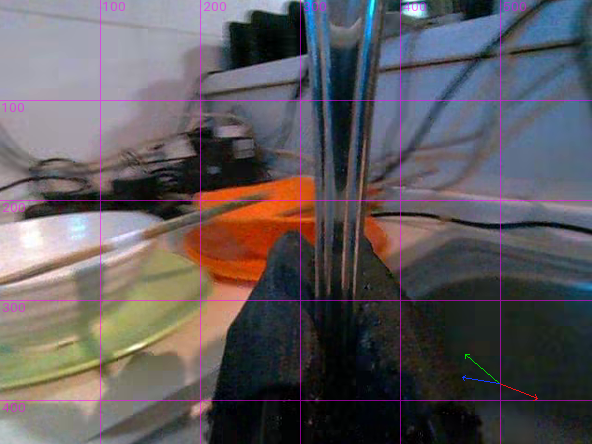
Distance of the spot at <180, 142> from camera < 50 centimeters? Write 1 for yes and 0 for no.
0
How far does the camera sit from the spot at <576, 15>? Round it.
33 centimeters
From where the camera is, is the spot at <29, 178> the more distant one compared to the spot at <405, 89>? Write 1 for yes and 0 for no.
1
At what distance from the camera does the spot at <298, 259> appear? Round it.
8 centimeters
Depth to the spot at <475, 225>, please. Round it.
44 centimeters
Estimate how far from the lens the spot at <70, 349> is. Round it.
22 centimeters
